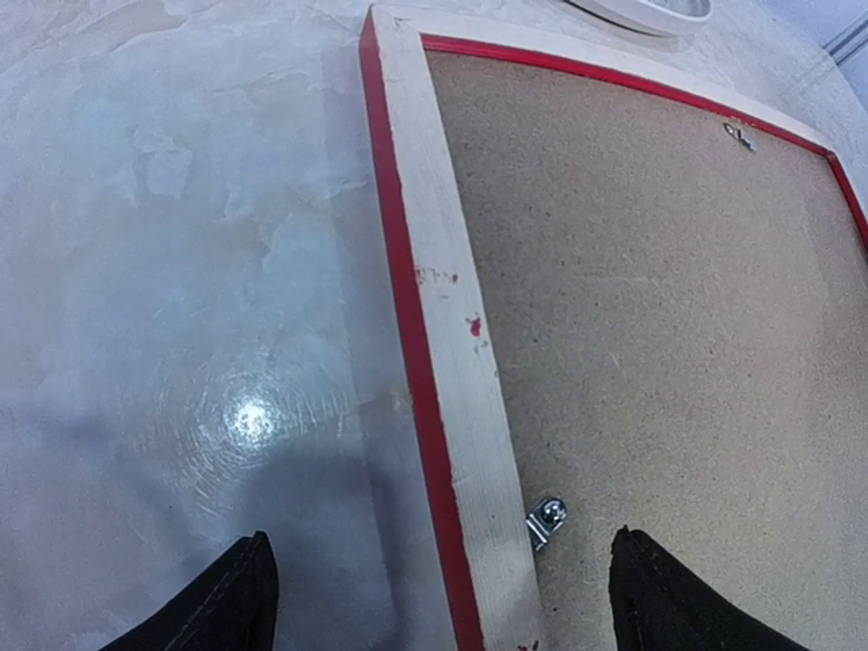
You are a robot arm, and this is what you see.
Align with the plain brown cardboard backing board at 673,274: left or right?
right

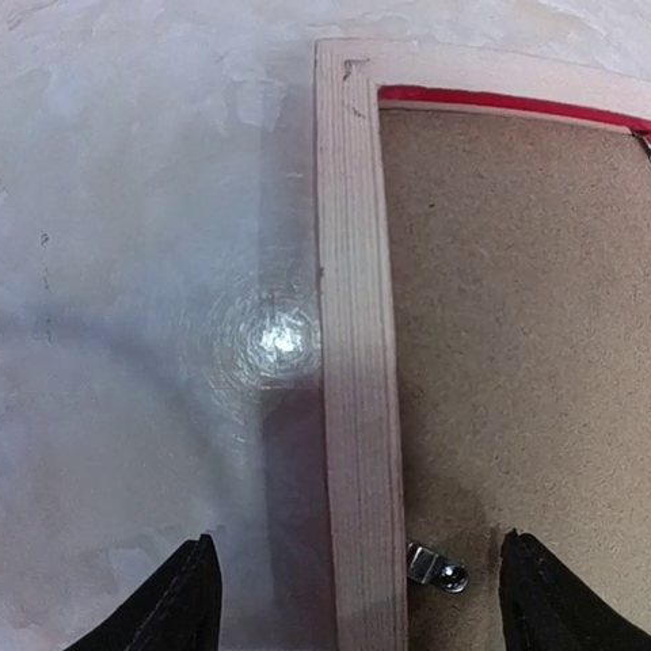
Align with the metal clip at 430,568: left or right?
right

